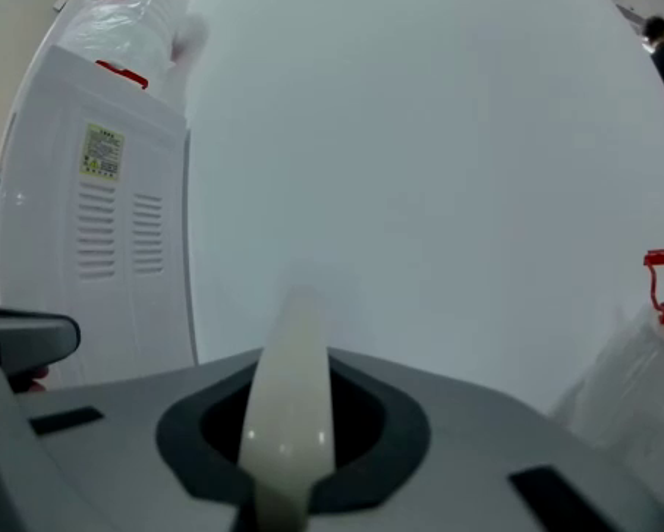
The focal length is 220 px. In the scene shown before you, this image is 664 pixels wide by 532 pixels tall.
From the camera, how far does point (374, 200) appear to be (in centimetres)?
28.6

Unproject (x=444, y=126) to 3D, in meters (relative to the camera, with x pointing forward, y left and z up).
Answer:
(0.260, -0.162, 0.184)

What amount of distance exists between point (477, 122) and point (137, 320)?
1.840ft

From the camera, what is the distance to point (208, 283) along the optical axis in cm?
34.0

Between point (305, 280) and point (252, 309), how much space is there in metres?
0.10

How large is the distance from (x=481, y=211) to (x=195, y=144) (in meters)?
0.48

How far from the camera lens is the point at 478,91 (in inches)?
9.59

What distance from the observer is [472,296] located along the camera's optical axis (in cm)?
27.8

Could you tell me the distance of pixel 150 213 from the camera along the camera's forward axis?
26.2 centimetres

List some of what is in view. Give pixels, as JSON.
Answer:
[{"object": "pale handle", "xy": [290, 400]}]

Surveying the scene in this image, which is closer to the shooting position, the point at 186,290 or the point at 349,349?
the point at 349,349

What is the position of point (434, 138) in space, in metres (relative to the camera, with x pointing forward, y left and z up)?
(0.264, -0.145, 0.167)

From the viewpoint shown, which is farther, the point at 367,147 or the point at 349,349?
the point at 349,349

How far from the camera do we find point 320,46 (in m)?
0.27

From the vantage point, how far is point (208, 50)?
0.986ft

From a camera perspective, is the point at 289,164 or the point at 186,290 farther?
the point at 186,290

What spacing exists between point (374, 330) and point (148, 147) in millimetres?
437

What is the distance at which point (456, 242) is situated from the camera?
0.28m
